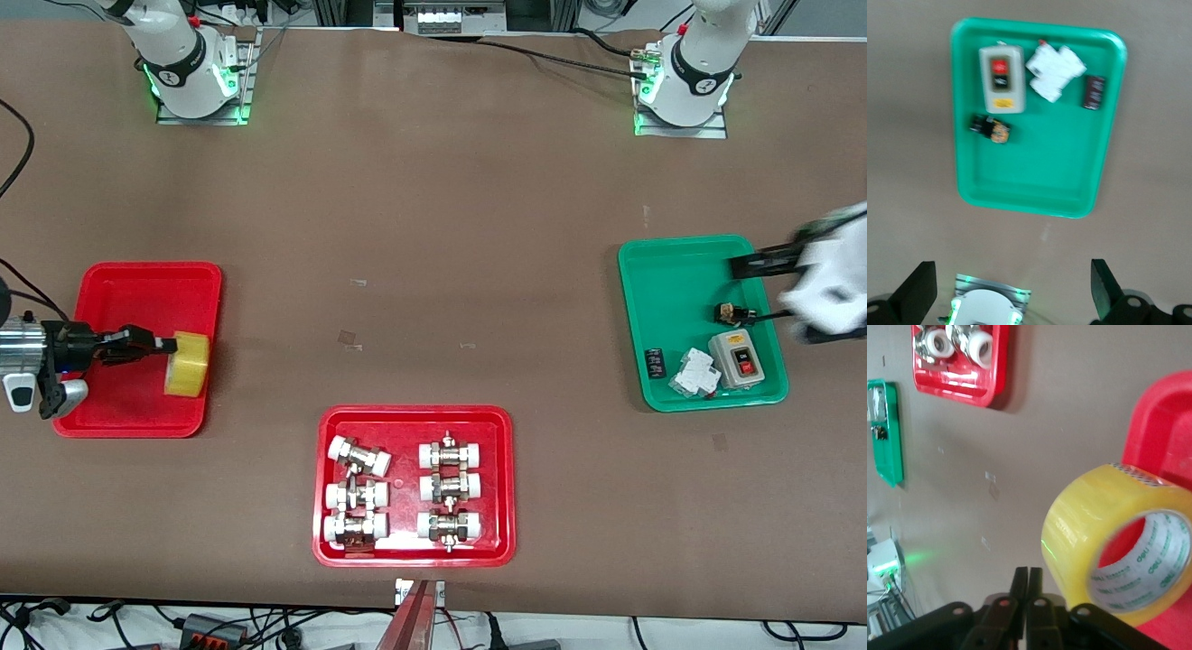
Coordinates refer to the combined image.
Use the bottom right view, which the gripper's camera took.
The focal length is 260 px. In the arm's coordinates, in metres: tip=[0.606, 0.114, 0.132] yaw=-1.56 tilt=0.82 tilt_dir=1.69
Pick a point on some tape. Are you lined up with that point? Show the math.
Tape: at (1099, 501)
Where the gripper would land if lowered vertically: (1054, 571)
Gap right in the image ≈ 0.025 m
Gap up in the image ≈ 0.051 m
Image right, in the arm's axes = (cos(yaw), sin(yaw)) = (cos(-1.56), sin(-1.56)) = (0.011, -1.000)
Image up, in the arm's axes = (-sin(yaw), cos(yaw)) = (1.000, 0.011)
Move = gap right × image right + gap up × image up = 0.025 × (0.011, -1.000) + 0.051 × (1.000, 0.011) = (0.051, -0.024) m
Target = tip + move = (0.606, 0.114) + (0.051, -0.024) = (0.657, 0.090) m
Length of the move = √(0.051² + (-0.024)²) = 0.056 m
Lined up (within 0.02 m)? 0.056 ≥ 0.02, so no
